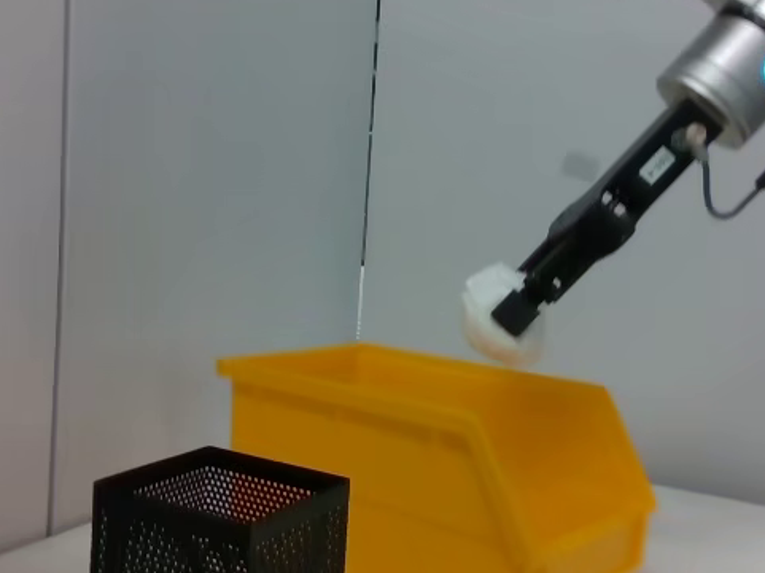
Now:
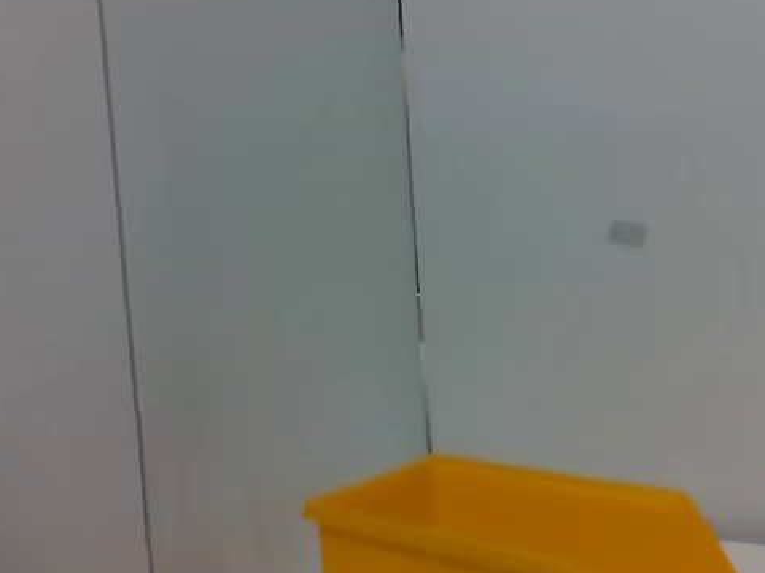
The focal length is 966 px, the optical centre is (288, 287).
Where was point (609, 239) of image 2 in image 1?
[563, 170]
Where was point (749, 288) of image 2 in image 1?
[693, 232]
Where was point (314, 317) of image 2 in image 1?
[256, 202]
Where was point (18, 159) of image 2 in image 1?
out of view
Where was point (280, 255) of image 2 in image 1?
[230, 128]
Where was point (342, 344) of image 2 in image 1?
[282, 238]
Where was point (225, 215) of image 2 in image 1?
[177, 69]
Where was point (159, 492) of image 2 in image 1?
[72, 335]
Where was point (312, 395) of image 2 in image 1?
[244, 281]
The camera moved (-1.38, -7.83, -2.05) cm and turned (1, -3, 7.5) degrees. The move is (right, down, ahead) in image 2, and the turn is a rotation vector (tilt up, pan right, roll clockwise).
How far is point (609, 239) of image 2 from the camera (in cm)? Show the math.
Same point in image 1: (563, 170)
Lens distortion: small
Corrected for the turn = (563, 170) rotated by (-1, 3, -7.5) degrees = (601, 147)
Shift in y = 147 - 239 = -92 px
Pixels from centre = 147 - 287 = -140 px
Depth = (focal length * move down - pixels from centre * move ahead) / shift = (966 * (-7.83) - (-140) * (-2.05)) / (-92) = (-7563.78 - 287) / (-92) = -7850.78 / (-92) = 85.3 cm
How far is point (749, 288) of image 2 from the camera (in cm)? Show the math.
Same point in image 1: (693, 232)
Lens distortion: small
Corrected for the turn = (693, 232) rotated by (-1, 3, -7.5) degrees = (743, 191)
Shift in y = 191 - 288 = -97 px
Pixels from centre = 191 - 287 = -96 px
Depth = (focal length * move down - pixels from centre * move ahead) / shift = (966 * (-7.83) - (-96) * (-2.05)) / (-97) = (-7563.78 - 196.8) / (-97) = -7760.58 / (-97) = 80.0 cm
